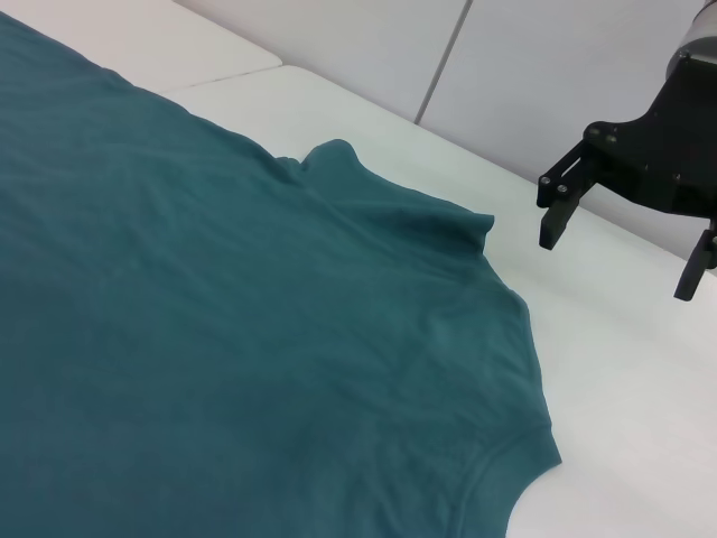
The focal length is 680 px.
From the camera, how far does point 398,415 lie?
0.364 meters

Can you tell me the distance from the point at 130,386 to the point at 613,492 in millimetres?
263

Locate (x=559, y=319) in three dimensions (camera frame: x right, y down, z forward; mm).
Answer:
(161, 36, 528)

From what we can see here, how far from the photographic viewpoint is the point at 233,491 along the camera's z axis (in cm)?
28.7

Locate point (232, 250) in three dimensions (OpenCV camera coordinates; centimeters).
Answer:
(-7.7, -1.5, 44.1)

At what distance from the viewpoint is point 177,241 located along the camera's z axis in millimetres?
428

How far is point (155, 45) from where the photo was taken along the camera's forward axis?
0.717 metres

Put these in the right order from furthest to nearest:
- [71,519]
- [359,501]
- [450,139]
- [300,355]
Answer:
1. [450,139]
2. [300,355]
3. [359,501]
4. [71,519]

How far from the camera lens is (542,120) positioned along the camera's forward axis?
761 mm

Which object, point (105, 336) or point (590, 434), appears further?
point (590, 434)

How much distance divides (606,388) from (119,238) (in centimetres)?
33.4

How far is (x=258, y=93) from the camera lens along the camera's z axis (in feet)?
2.334

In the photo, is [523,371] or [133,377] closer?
[133,377]

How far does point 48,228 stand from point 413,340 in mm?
226

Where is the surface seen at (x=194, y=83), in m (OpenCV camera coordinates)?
(-0.153, -0.185, 0.671)

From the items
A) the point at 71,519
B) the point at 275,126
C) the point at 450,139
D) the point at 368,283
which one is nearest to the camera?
the point at 71,519

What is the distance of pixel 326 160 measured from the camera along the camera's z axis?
0.591m

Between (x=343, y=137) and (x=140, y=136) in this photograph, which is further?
(x=343, y=137)

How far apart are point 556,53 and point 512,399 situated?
45.8 cm

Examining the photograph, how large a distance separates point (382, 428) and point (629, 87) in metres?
0.525

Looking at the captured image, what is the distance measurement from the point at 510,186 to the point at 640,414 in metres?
0.352

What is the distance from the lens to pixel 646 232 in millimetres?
763

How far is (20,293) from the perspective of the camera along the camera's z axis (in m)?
0.341
